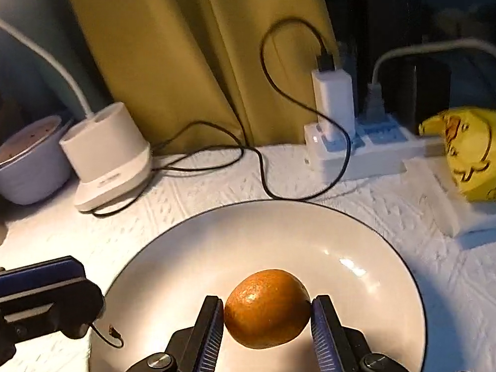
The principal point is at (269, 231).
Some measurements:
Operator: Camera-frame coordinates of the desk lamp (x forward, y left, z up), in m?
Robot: 0.292, 0.182, 0.087
